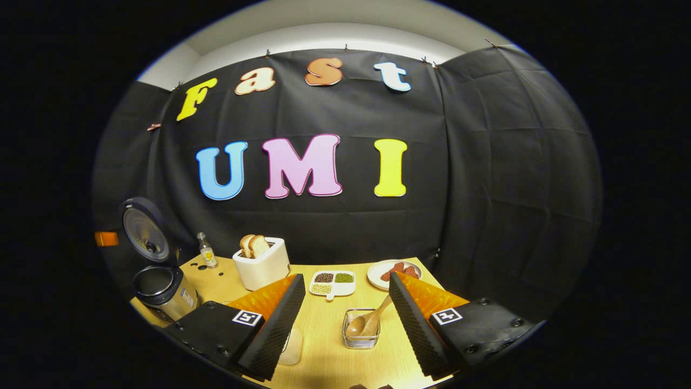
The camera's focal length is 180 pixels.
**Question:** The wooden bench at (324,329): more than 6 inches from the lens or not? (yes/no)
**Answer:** Yes.

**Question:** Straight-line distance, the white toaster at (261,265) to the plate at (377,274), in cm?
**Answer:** It's about 41.2 centimetres.

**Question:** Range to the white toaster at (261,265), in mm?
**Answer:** Maybe 457 millimetres.

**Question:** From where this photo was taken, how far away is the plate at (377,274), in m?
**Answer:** Somewhere near 0.588 metres.

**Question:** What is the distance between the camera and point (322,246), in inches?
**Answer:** Approximately 31.7 inches.

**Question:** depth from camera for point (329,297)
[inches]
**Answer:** Point (329,297) sits about 17.9 inches away.

